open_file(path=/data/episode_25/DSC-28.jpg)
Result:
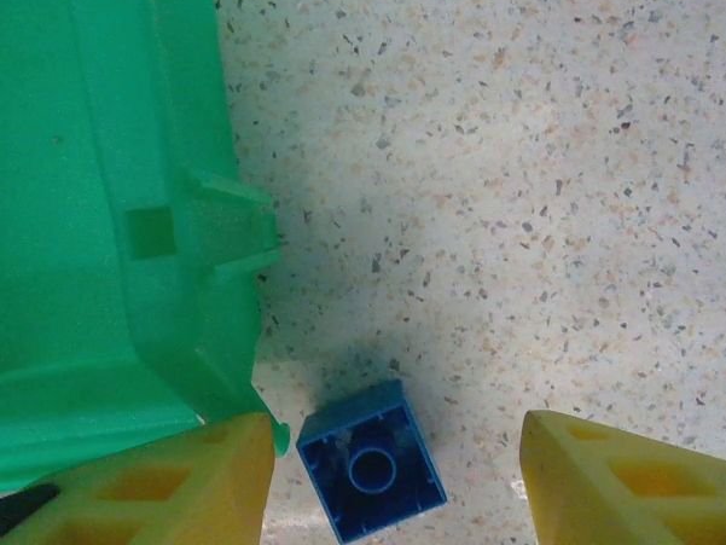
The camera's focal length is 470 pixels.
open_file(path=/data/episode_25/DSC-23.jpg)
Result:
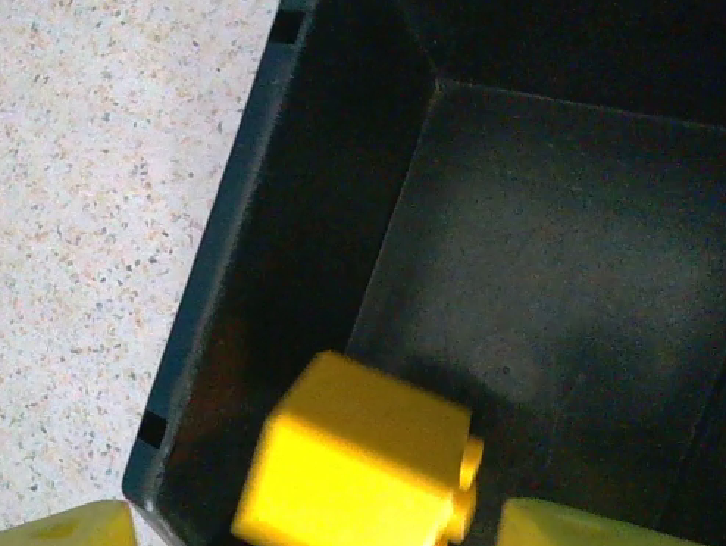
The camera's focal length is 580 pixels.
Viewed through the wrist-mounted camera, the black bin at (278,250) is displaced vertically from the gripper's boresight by 2.7 cm up.
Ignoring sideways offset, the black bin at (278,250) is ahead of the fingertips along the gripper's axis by 5.8 cm.
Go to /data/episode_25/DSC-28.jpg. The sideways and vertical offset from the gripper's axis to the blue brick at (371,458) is 0.6 cm to the left and 3.7 cm down.
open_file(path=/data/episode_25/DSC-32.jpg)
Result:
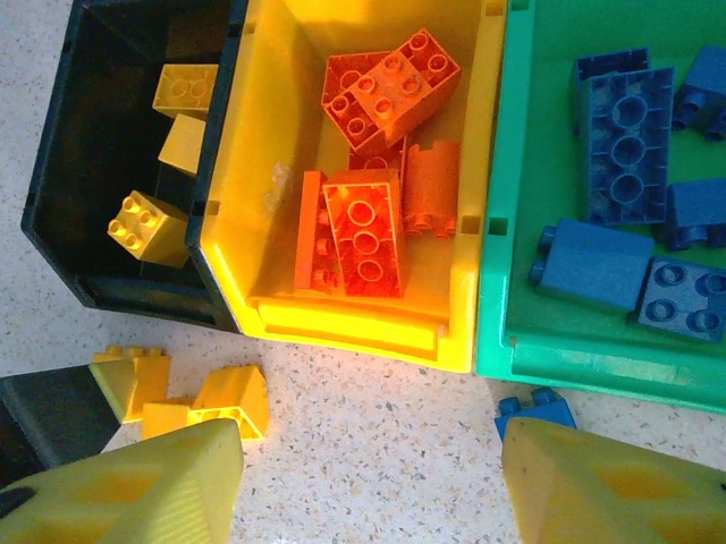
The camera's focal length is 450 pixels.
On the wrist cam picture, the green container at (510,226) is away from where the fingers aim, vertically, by 1.8 cm up.
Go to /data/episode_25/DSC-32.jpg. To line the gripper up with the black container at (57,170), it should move 17.4 cm to the left and 1.7 cm up.
